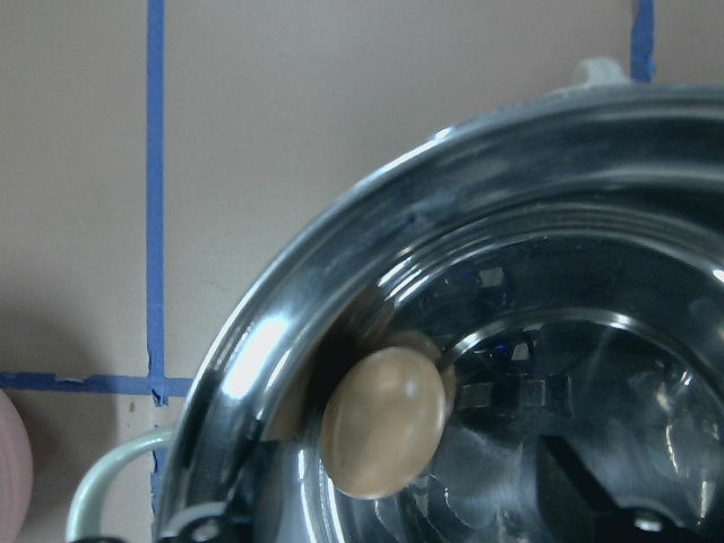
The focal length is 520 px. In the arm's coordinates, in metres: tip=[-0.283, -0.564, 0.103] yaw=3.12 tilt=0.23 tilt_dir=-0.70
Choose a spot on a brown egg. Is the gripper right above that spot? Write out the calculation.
Brown egg: pixel (382, 421)
Where the gripper would land: (414, 433)
Error right in the picture ~ -0.011 m
Error up in the picture ~ 0.005 m
Picture right, in the arm's axes = (cos(yaw), sin(yaw)) = (cos(3.12), sin(3.12)) = (-1.000, 0.022)
Picture up, in the arm's axes = (-sin(yaw), cos(yaw)) = (-0.022, -1.000)
Move = error right * picture right + error up * picture up = -0.011 * (-1.000, 0.022) + 0.005 * (-0.022, -1.000) = (0.011, -0.005) m
Target = tip + move = (-0.283, -0.564) + (0.011, -0.005) = (-0.272, -0.569) m
Length of the move = sqrt(0.011**2 + (-0.005)**2) = 0.012 m
Lined up (within 0.02 m)? 0.012 < 0.02, so yes
